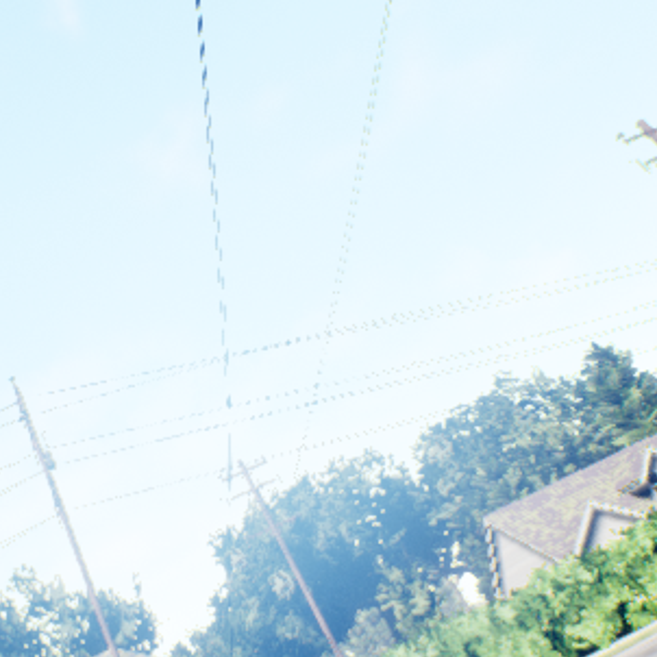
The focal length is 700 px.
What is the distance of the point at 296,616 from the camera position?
235ft

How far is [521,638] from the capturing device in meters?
27.1

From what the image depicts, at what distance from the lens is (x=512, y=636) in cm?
2704

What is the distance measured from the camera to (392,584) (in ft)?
167

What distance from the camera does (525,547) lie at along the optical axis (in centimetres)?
4316

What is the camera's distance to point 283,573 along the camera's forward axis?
69.2m

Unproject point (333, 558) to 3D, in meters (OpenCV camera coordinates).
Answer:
(-0.10, 26.54, 78.24)

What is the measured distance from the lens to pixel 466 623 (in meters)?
27.2

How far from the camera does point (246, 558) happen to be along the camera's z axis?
2973 inches

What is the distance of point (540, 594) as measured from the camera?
2905 centimetres

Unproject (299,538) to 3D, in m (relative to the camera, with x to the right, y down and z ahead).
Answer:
(-4.01, 24.37, 77.93)

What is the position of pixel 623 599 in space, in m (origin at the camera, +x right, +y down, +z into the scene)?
(10.83, 10.63, 28.40)
